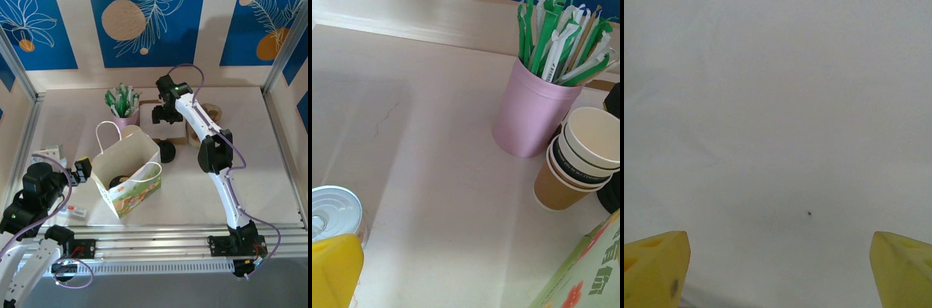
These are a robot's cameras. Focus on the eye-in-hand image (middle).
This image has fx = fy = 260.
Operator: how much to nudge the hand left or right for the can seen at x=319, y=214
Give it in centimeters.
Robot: Should be 17.7 cm left.
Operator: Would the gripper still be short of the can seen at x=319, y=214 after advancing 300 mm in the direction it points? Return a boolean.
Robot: False
